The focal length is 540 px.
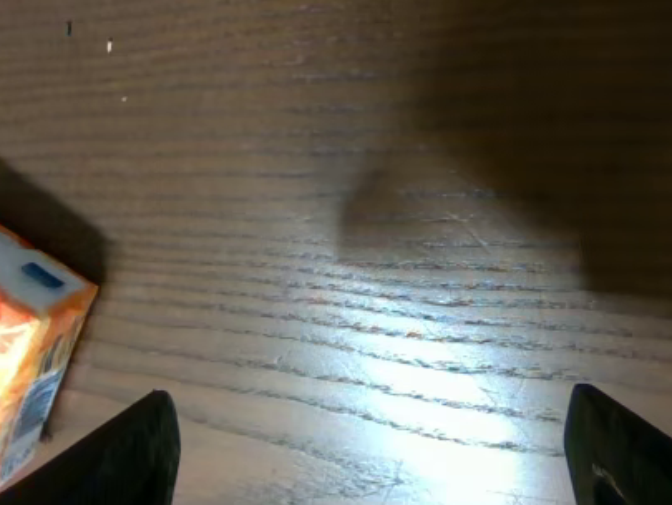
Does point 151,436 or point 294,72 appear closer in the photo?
point 151,436

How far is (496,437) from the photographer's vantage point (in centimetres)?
13.2

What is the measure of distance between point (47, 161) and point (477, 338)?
12.7cm

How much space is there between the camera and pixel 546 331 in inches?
4.78

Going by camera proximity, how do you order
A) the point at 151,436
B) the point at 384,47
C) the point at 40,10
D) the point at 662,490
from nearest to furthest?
the point at 662,490 < the point at 151,436 < the point at 384,47 < the point at 40,10

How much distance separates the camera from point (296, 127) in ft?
0.420

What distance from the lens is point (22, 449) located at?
0.173 meters

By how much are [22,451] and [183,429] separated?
0.054 metres

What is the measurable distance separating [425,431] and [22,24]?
151 millimetres

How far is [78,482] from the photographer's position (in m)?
0.072

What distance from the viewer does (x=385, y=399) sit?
0.140 metres

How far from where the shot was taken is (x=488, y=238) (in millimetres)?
120

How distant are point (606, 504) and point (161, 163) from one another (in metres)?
0.123

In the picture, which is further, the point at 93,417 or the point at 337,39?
the point at 93,417

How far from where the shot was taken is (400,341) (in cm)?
13.4

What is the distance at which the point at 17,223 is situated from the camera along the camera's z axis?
0.540ft

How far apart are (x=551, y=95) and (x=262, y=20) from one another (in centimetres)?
6.7

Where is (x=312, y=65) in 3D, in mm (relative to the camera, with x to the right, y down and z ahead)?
(-5, -43, 123)

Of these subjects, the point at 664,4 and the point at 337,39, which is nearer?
the point at 664,4

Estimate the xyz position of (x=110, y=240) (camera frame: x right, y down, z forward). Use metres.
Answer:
(-0.063, -0.004, 0.155)

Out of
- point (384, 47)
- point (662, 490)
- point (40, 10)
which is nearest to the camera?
point (662, 490)

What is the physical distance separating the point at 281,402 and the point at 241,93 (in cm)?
8.3

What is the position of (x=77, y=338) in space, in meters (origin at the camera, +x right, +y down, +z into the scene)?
(-0.079, 0.026, 0.169)
